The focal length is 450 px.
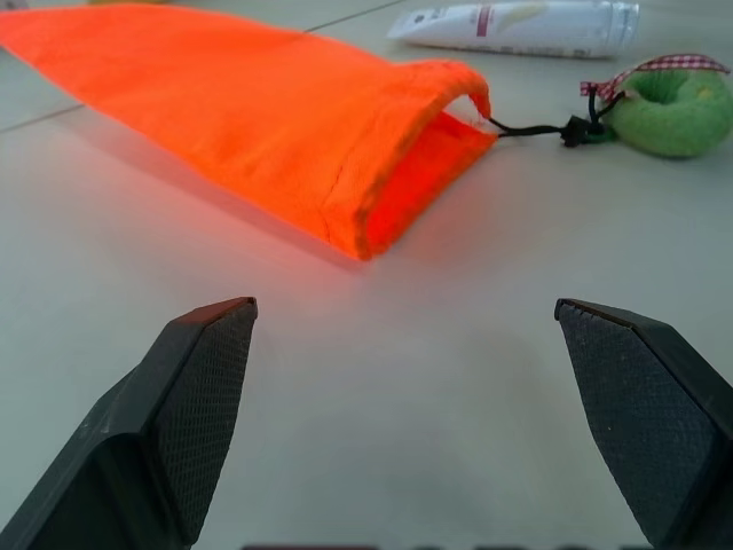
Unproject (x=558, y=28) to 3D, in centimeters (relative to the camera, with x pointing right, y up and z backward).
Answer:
(12.1, 15.6, -28.2)

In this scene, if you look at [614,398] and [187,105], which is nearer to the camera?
[614,398]

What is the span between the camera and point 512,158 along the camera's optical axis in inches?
8.33

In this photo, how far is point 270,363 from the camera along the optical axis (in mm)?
129

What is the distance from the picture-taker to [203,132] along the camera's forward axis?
166 millimetres

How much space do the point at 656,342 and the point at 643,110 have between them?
17.6 cm

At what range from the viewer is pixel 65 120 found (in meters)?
0.25

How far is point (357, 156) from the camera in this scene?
14.5 cm

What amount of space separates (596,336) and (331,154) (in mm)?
98

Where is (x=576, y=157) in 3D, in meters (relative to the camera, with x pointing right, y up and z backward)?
(0.099, 0.056, -0.212)

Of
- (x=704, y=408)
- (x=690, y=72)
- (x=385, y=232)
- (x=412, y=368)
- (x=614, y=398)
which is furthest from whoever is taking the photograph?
(x=690, y=72)

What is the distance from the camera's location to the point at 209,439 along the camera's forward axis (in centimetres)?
7.4

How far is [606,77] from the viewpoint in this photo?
0.895 ft

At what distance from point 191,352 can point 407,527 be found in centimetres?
6.4

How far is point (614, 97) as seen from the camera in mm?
212

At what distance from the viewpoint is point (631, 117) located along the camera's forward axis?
20.7 centimetres

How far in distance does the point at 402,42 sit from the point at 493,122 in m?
0.13

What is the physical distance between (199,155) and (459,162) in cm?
10.9

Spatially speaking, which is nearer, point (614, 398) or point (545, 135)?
point (614, 398)

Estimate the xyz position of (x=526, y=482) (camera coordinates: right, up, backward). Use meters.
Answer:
(0.035, -0.045, -0.099)

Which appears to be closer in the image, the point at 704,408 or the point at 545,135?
the point at 704,408

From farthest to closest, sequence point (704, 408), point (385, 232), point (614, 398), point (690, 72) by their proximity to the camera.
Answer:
point (690, 72)
point (385, 232)
point (614, 398)
point (704, 408)
